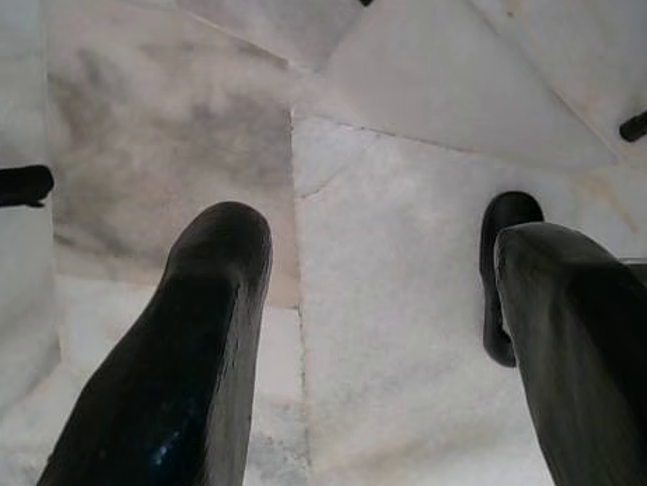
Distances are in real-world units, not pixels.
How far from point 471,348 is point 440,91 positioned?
29.4cm

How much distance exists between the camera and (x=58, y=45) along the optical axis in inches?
27.21

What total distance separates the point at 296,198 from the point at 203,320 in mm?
596

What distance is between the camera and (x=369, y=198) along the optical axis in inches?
25.48

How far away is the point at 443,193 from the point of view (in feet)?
2.091

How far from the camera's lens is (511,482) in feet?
2.103

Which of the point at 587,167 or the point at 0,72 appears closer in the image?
the point at 587,167

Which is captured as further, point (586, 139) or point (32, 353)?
point (32, 353)

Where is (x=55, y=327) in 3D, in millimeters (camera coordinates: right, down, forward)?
(-330, 103, 710)

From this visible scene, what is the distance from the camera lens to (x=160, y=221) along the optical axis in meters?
0.681

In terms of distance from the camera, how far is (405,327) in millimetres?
648

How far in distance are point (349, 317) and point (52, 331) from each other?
1.209 ft

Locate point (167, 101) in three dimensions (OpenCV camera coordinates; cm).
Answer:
(-18.7, -17.0, 67.3)

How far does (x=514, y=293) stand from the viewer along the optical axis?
9.5cm

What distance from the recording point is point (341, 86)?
64.6 centimetres

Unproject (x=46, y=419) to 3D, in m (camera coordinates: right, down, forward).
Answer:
(-0.342, 0.218, 0.718)

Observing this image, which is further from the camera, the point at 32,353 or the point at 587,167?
the point at 32,353

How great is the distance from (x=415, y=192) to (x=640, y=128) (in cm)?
25.1

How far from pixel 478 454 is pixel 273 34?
1.764 feet

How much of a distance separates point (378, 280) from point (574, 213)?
233 mm

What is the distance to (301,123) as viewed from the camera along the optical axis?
653 mm
